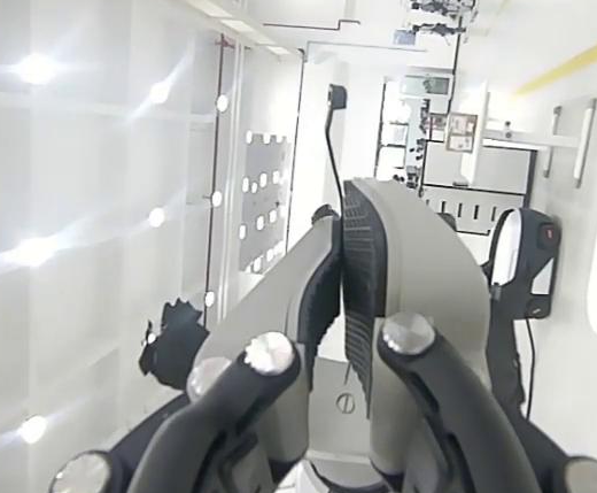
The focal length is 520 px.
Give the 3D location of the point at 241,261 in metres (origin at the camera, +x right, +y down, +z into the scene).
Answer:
(-0.877, 0.191, 8.592)

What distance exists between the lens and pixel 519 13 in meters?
4.38

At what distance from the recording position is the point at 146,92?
6946 mm

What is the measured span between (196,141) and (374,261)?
8247 mm

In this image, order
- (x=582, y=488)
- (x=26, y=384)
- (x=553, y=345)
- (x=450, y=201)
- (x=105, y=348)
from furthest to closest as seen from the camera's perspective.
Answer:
(x=105, y=348) → (x=26, y=384) → (x=450, y=201) → (x=553, y=345) → (x=582, y=488)

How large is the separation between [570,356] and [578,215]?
0.74 m

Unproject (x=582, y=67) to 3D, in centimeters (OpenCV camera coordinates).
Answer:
(166.1, -105.0, 275.8)

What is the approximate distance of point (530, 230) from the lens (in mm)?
2801

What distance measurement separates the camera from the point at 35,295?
5788 mm

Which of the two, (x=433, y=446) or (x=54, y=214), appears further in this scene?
(x=54, y=214)

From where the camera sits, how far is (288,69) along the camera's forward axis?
26.438 ft

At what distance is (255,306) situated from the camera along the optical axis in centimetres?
10.4

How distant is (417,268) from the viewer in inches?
3.92

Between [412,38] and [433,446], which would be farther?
[412,38]

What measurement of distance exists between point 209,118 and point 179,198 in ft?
4.61

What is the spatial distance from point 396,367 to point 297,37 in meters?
8.54

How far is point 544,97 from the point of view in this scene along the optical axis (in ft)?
11.20

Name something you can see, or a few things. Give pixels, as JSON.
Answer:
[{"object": "zip tie", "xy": [330, 136]}]
